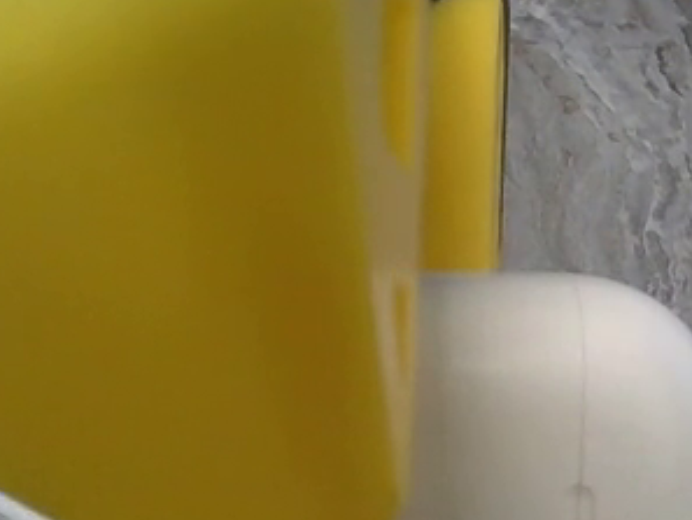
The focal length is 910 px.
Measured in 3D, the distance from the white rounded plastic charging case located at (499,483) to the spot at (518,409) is 0.6 centimetres.
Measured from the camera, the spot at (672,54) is 62.2 centimetres away.
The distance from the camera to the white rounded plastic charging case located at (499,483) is 7.0 centimetres.
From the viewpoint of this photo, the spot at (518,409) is 7.0 centimetres away.
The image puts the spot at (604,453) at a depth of 7.0 centimetres.
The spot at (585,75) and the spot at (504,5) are 47.4 centimetres apart.
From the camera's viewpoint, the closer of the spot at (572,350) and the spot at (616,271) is the spot at (572,350).
